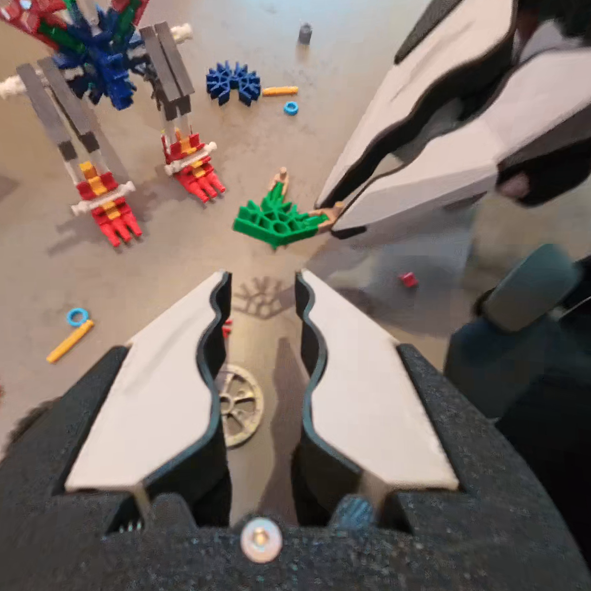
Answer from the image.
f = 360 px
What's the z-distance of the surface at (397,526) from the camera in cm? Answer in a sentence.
The estimated depth of the surface at (397,526) from the camera is 6.0 centimetres.
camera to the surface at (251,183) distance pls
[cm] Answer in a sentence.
The estimated depth of the surface at (251,183) from the camera is 22.7 centimetres.
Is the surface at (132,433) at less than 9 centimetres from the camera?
yes
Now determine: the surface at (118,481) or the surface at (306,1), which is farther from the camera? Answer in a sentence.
Between the surface at (118,481) and the surface at (306,1), the more distant from the lens is the surface at (306,1).
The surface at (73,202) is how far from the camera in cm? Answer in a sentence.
The surface at (73,202) lies at roughly 19.6 centimetres from the camera.
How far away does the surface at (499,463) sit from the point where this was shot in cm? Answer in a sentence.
The camera is separated from the surface at (499,463) by 6.7 centimetres.
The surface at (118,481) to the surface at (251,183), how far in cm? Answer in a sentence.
The distance of the surface at (118,481) from the surface at (251,183) is about 19.7 centimetres.
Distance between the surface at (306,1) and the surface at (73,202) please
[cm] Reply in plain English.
Straight-line distance, the surface at (306,1) to the surface at (73,202): 25.9 centimetres.
